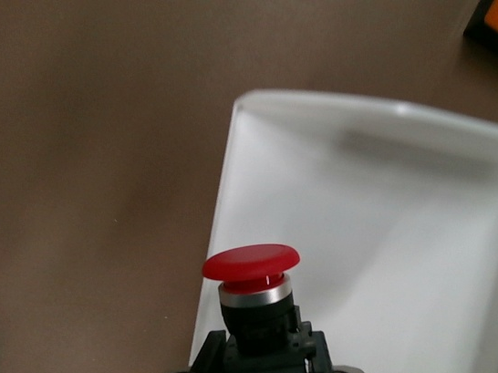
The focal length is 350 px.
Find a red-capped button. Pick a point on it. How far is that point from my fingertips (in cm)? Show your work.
Where the fingertips would meet: pixel (266, 348), depth ≈ 16.4 cm
Red-capped button: pixel (254, 268), depth ≈ 12.6 cm
Forward = object depth - fingertip depth = 12.6 - 16.4 = -3.8 cm
Right of the fingertips ≈ -0.2 cm
Down from the fingertips ≈ -4.3 cm
Distance = sqrt(forward^2 + right^2 + down^2) = sqrt((-3.8)^2 + (-0.2)^2 + (-4.3)^2) = 5.7 cm
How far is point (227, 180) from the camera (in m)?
0.202
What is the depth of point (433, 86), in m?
0.362
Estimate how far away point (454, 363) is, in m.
0.238
